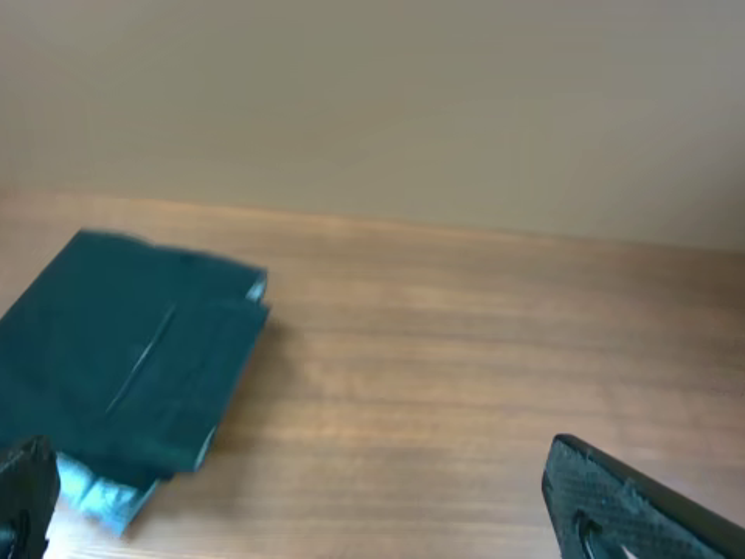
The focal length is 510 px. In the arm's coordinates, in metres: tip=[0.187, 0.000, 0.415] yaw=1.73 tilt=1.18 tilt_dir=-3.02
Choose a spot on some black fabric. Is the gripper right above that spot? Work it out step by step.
Black fabric: at (103, 370)
Spot straight below the gripper: below the picture
Gap right in the picture: about -0.161 m
Gap up in the picture: about 0.220 m
Picture right, in the arm's axes = (cos(yaw), sin(yaw)) = (cos(1.73), sin(1.73)) = (-0.159, 0.987)
Picture up, in the arm's axes = (-sin(yaw), cos(yaw)) = (-0.987, -0.159)
Move = gap right * picture right + gap up * picture up = -0.161 * (-0.159, 0.987) + 0.220 * (-0.987, -0.159) = (-0.192, -0.194) m
New position = tip + move = (0.187, 0.000) + (-0.192, -0.194) = (-0.005, -0.194) m
Length of the move = sqrt((-0.192)^2 + (-0.194)^2) = 0.273 m
Lined up (within 0.02 m)? 0.273 >= 0.02, so no
